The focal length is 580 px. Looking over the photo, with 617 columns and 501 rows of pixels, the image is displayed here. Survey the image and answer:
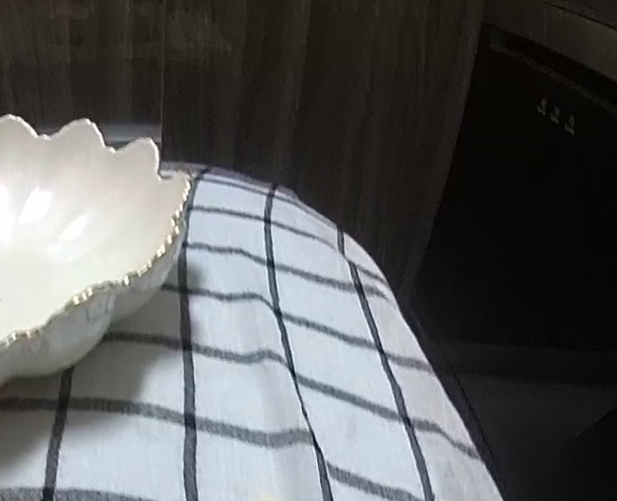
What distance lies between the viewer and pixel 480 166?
745mm

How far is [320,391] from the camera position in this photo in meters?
0.28

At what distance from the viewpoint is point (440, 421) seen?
0.895 ft

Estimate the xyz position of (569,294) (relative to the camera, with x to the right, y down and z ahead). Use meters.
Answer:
(0.273, 0.026, 0.567)

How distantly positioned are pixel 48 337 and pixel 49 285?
0.386 ft

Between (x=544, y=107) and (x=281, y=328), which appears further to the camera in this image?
(x=544, y=107)

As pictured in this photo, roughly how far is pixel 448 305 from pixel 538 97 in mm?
335

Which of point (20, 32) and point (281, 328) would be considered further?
point (20, 32)

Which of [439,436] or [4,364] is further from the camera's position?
[439,436]

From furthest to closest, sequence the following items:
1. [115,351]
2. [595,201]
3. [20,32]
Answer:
[20,32], [595,201], [115,351]

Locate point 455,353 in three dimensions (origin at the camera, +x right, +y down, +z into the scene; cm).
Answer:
(20.7, 13.0, 79.1)

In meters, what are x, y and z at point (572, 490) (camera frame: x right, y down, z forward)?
(0.283, 0.214, 0.522)

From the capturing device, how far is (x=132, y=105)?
732 mm

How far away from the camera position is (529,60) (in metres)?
0.62

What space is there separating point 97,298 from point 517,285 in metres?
0.56

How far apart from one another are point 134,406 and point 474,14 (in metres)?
0.70

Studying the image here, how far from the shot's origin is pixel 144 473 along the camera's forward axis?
0.22 metres

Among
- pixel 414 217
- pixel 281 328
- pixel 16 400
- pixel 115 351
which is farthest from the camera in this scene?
pixel 414 217

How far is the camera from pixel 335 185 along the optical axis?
2.794ft

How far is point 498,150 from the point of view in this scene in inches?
27.54

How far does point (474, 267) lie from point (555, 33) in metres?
0.33

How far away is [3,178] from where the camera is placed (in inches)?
14.78

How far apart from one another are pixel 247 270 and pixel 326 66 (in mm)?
480
